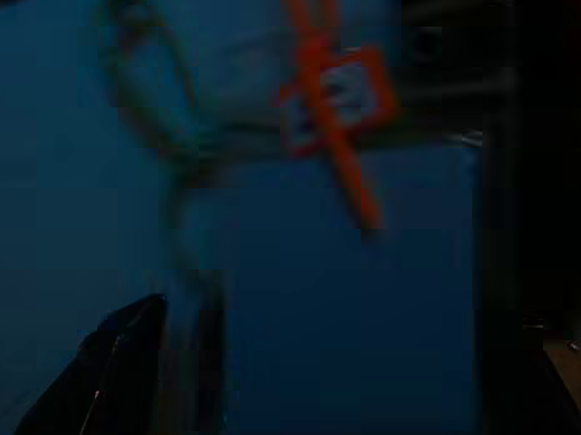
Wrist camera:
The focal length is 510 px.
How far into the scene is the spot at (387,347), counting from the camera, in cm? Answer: Approximately 9.2 cm
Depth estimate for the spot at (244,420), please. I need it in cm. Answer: Approximately 9.2 cm
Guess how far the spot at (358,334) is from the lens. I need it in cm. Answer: Approximately 9.3 cm
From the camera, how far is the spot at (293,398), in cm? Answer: Approximately 9.3 cm
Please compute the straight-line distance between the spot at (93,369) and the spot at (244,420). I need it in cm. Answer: Approximately 2.9 cm
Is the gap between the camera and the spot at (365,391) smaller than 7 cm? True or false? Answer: False
